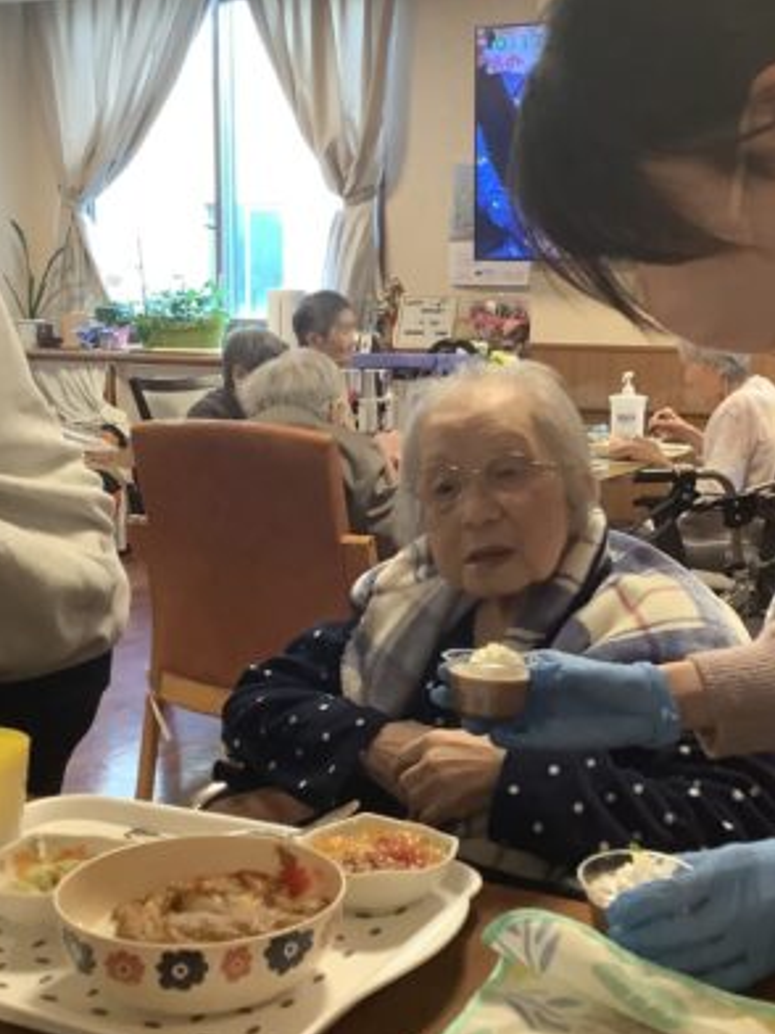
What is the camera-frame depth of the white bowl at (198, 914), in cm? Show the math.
Edges: (55, 914), (343, 914)
True size parallel to the image plane ≈ 15.5 cm
Size in the image = 343 - 55 = 288 px
Focal length ≈ 1420 px
Distance = focal length * true size / size in the image = 1420 * 15.5 / 288 = 76.4 cm
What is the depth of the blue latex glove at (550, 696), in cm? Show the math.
Edges: (445, 702), (676, 701)
True size parallel to the image plane ≈ 16.0 cm
Size in the image = sqrt((676 - 445)^2 + (702 - 701)^2) = 231 px
Distance = focal length * true size / size in the image = 1420 * 16.0 / 231 = 98.4 cm
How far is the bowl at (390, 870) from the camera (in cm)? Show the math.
Edges: (302, 839), (457, 839)
True size parallel to the image plane ≈ 9.4 cm
Size in the image = 457 - 302 = 155 px
Distance = focal length * true size / size in the image = 1420 * 9.4 / 155 = 86.1 cm
